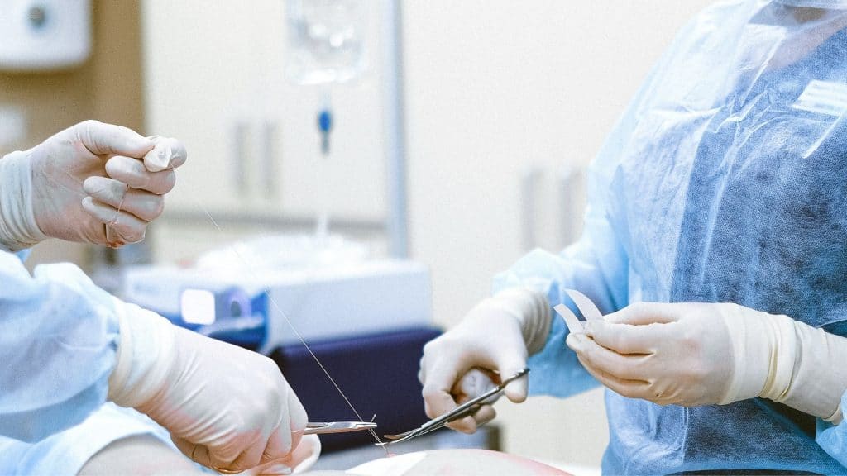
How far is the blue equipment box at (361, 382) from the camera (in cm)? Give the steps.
Endpoints: (270, 356), (441, 331)
Real span ≈ 27.1 cm
Span in pixels = √((441 − 270)² + (356 − 331)²) = 173 px
Focal length ≈ 1880 px
Depth = focal length × real span ÷ span in pixels = 1880 × 27.1 ÷ 173 = 294.5 cm
